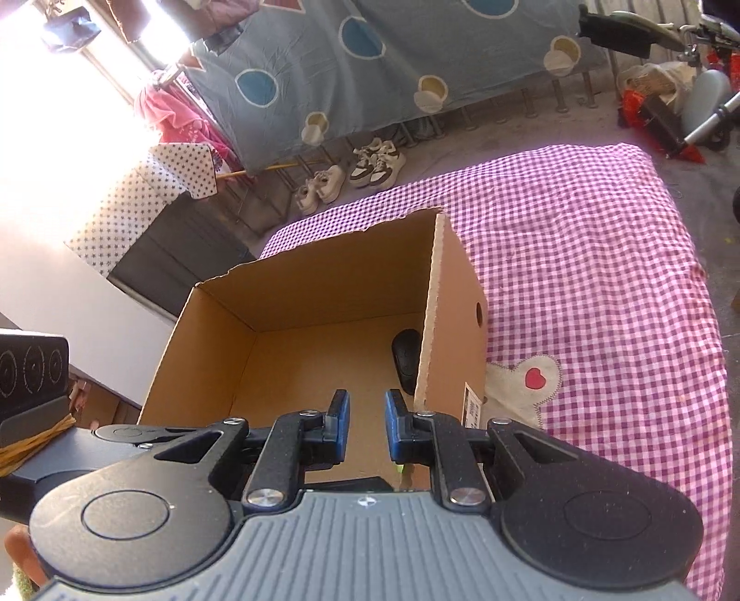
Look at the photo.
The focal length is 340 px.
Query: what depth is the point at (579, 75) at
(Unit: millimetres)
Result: 913 millimetres
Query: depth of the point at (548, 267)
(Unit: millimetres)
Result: 272 millimetres
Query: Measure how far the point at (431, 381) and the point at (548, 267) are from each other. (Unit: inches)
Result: 7.8 inches
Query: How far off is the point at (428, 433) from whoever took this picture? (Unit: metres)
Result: 0.093 metres
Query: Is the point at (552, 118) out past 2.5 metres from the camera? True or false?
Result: false
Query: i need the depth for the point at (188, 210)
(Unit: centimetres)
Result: 111.2 centimetres
